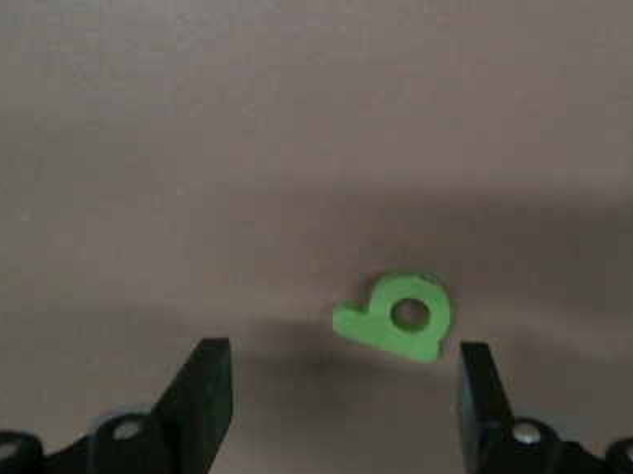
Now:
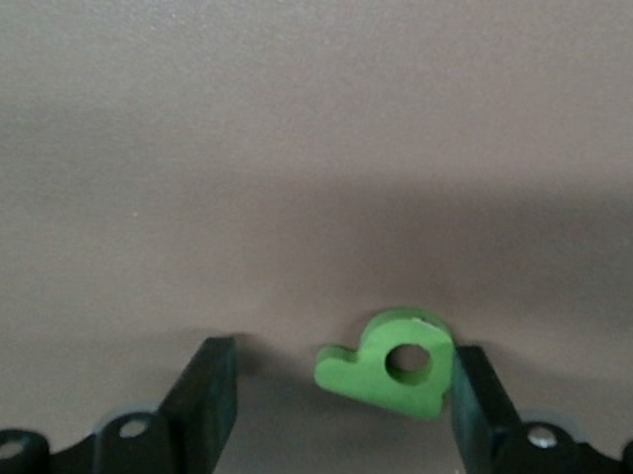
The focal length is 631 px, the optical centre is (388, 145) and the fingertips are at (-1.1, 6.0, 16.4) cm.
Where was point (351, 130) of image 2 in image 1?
[360, 123]
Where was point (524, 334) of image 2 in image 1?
[511, 312]
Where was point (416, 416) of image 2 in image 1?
[416, 358]
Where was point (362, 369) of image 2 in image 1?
[371, 319]
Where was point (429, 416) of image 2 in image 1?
[427, 358]
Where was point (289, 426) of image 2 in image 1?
[304, 375]
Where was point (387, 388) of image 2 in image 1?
[391, 335]
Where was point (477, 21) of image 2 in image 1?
[465, 29]
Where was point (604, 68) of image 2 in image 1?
[570, 69]
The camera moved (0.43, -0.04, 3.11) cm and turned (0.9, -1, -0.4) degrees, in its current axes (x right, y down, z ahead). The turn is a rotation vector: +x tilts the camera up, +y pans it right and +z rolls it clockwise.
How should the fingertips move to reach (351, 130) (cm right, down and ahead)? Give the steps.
Same point in image 1: (360, 123)
Lens distortion: small
Without the rotation = (360, 123) rotated by (-0.9, 1, 0.4) degrees = (371, 133)
Disparity in x = 371 − 351 = 20 px
Pixels from centre = 371 − 388 = -17 px
Depth = (focal length × move right − pixels from centre × move ahead) / disparity = (631 × 0.43 − (-17) × 3.11) / 20 = (271.33 − (-52.87)) / 20 = 324.2 / 20 = 16.2 cm
Right of the camera = (x − centre x) × depth / focal length = (351 − 388) × 16.2 / 631 = -0.9 cm
Down from the camera = (y − centre y) × depth / focal length = (130 − 145) × 16.2 / 631 = -0.4 cm
Offset = (right, down, depth) − fingertips = (-0.9, -0.4, 16.2) − (-1.1, 6.0, 16.4) = (0.2, -6.4, -0.2) cm
If I closed now, would that point be between the fingertips? no
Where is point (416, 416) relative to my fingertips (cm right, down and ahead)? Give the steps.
Same point in image 1: (416, 358)
Lens distortion: small
Without the rotation = (416, 358) rotated by (-0.9, 1, 0.4) degrees = (426, 370)
Disparity in y = 370 − 416 = -46 px
Pixels from centre = 370 − 145 = 225 px
Depth = (focal length × move down − pixels from centre × move ahead) / disparity = (631 × (-0.04) − 225 × 3.11) / (-46) = (-25.24 − 699.75) / (-46) = -724.99 / (-46) = 15.8 cm
Right of the camera = (x − centre x) × depth / focal length = (416 − 388) × 15.8 / 631 = 0.7 cm
Down from the camera = (y − centre y) × depth / focal length = (416 − 145) × 15.8 / 631 = 6.8 cm
Offset = (right, down, depth) − fingertips = (0.7, 6.8, 15.8) − (-1.1, 6.0, 16.4) = (1.8, 0.8, -0.6) cm
If I closed now, would that point be between the fingertips? yes
